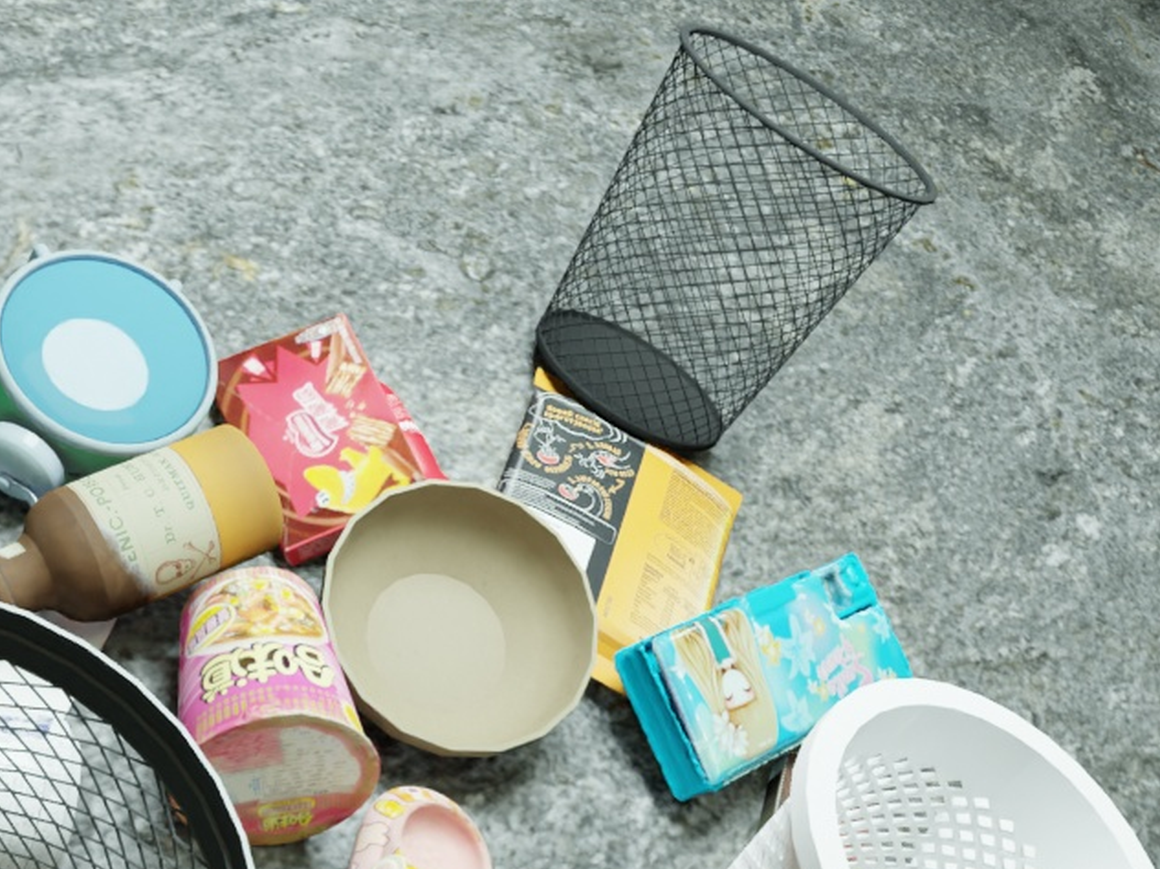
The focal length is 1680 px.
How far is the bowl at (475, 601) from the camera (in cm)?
89.5
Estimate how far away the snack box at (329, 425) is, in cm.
94.5
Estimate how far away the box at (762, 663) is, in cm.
99.3
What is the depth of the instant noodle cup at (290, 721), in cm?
80.8
